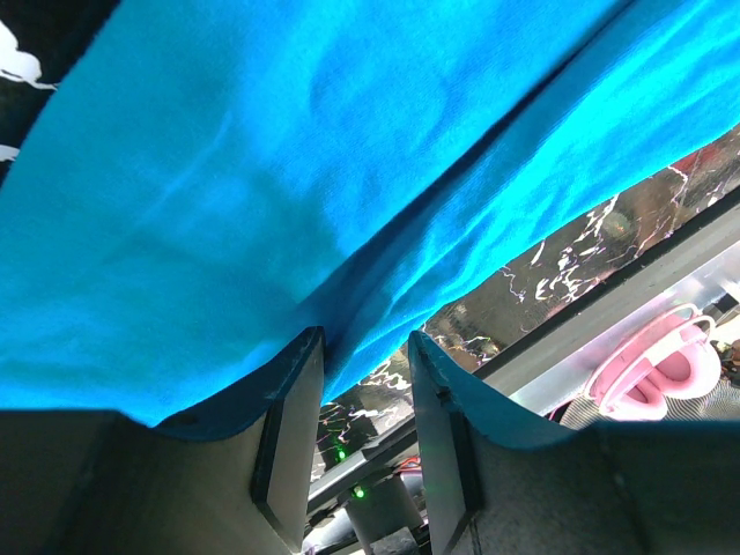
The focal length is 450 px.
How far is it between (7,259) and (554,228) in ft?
0.562

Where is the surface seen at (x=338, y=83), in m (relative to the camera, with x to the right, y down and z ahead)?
(-0.007, -0.042, 0.095)

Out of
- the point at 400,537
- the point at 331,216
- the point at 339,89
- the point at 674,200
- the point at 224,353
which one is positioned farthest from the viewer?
the point at 400,537

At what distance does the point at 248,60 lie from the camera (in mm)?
82

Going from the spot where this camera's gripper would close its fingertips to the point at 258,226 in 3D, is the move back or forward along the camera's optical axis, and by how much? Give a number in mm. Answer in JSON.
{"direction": "back", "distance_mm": 35}

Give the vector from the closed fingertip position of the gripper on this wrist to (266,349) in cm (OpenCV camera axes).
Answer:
(-3.4, 0.4, 0.5)

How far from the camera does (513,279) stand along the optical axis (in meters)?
0.246

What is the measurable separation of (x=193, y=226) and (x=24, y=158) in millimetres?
34

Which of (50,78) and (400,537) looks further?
(400,537)

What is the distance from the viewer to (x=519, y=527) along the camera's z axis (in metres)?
0.051

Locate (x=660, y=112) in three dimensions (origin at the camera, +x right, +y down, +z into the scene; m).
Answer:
(0.101, -0.059, 0.156)

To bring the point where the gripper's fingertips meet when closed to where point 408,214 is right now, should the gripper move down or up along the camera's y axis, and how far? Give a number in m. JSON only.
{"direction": "up", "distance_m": 0.040}

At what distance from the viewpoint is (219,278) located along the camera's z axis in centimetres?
12.2

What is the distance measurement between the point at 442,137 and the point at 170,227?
71mm

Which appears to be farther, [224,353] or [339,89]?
[224,353]

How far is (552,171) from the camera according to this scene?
15.9 centimetres

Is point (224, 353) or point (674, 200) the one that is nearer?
point (224, 353)

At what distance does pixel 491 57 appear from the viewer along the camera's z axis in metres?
0.107

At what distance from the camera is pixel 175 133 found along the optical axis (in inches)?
3.42

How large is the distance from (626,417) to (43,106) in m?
0.715

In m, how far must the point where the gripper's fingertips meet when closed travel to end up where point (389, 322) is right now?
0.026

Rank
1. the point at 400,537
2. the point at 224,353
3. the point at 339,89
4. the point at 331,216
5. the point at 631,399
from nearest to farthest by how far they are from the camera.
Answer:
the point at 339,89 → the point at 331,216 → the point at 224,353 → the point at 400,537 → the point at 631,399

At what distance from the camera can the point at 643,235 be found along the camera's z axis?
0.980 feet

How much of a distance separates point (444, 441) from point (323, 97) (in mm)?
73

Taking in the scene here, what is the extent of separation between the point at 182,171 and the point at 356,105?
1.59 inches

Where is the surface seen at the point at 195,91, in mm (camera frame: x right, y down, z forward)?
(-33, -35, 83)

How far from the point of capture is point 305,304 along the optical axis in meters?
0.147
